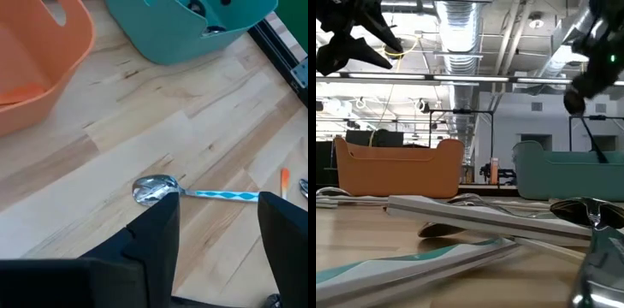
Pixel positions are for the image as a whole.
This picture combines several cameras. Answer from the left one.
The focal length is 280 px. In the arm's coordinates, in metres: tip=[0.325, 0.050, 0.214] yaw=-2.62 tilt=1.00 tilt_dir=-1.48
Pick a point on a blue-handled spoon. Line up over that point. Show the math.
Blue-handled spoon: at (196, 193)
Where the gripper would land: (83, 269)
Gap right in the picture ≈ 0.127 m
Gap up in the picture ≈ 0.106 m
Picture right, in the arm's axes = (cos(yaw), sin(yaw)) = (cos(-2.62), sin(-2.62)) = (-0.867, -0.498)
Picture up, in the arm's axes = (-sin(yaw), cos(yaw)) = (0.498, -0.867)
Move = gap right × picture right + gap up × picture up = 0.127 × (-0.867, -0.498) + 0.106 × (0.498, -0.867) = (-0.057, -0.155) m
Goal = tip + move = (0.325, 0.050) + (-0.057, -0.155) = (0.268, -0.105) m
Length of the move = √((-0.057)² + (-0.155)²) = 0.165 m
Lined up before the move (within 0.02 m)? 0.165 ≥ 0.02, so no
